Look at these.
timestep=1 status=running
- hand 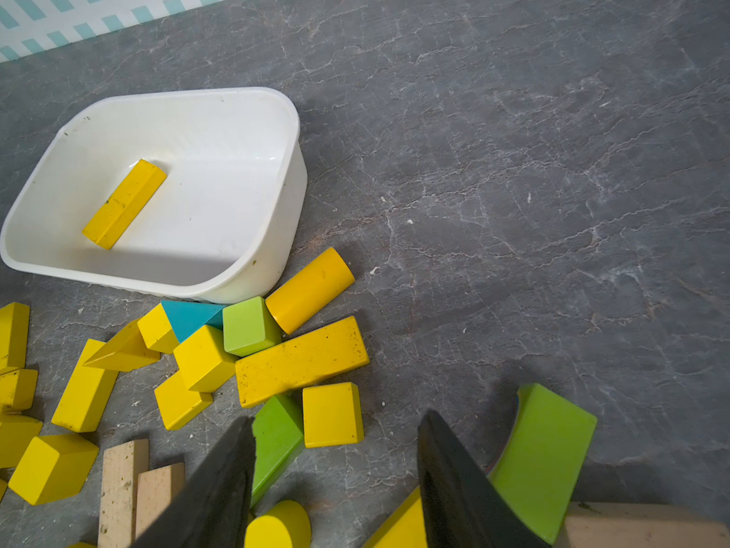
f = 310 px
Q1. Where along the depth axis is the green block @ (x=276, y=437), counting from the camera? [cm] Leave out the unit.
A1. 17.6

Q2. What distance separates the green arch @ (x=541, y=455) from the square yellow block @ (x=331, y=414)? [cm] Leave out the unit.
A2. 10.5

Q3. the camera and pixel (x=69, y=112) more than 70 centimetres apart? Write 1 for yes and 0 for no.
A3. 0

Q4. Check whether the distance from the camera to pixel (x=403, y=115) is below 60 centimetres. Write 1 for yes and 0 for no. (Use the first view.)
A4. 1

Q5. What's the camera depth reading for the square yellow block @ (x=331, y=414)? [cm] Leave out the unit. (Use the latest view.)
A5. 17.6

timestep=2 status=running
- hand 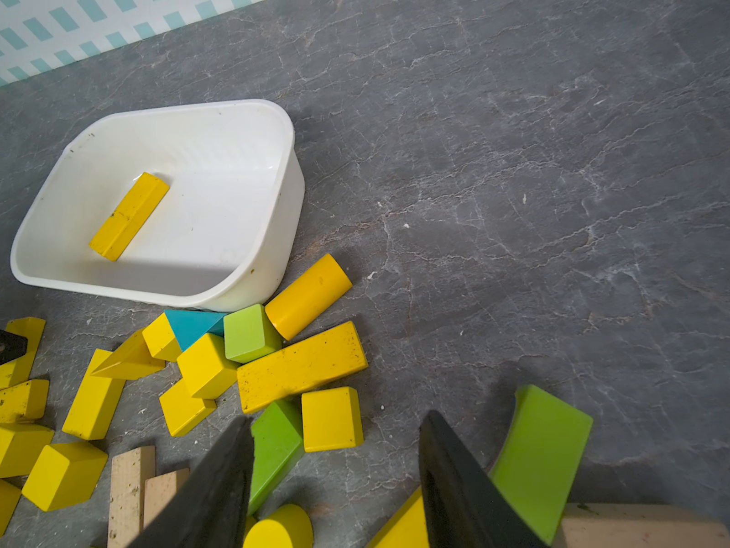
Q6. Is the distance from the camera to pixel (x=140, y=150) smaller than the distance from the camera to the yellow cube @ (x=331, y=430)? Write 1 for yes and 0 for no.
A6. 0

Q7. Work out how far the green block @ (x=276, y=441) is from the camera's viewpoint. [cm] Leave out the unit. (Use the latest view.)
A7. 18.0

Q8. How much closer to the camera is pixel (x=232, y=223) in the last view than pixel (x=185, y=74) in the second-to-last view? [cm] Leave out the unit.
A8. 9.1

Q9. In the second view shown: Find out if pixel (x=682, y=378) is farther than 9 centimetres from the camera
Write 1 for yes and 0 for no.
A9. 1

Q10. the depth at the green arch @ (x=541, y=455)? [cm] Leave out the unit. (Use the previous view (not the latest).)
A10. 16.0

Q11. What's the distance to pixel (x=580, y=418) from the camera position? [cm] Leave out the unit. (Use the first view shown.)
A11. 16.4

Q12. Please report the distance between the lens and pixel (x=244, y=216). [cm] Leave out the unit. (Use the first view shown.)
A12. 26.7

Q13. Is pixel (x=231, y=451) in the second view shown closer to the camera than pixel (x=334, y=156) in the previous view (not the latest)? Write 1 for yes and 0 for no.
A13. 1

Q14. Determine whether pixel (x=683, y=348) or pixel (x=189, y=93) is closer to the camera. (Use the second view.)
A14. pixel (x=683, y=348)

